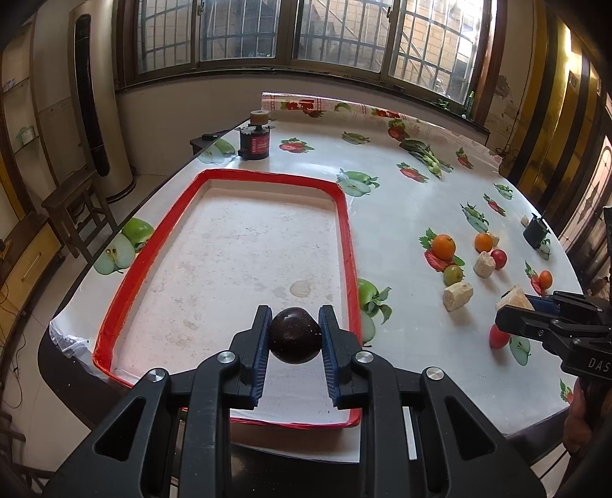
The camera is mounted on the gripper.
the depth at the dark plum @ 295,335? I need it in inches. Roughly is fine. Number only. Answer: 4
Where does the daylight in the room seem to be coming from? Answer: Daylight seems to be coming in through the barred windows at the back of the room.
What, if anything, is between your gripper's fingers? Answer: A dark, round, shiny object that looks like a plum is between my gripper's fingers.
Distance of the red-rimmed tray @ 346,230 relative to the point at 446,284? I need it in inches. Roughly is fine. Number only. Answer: 6
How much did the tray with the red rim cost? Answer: I can't tell what the tray cost from a photo.
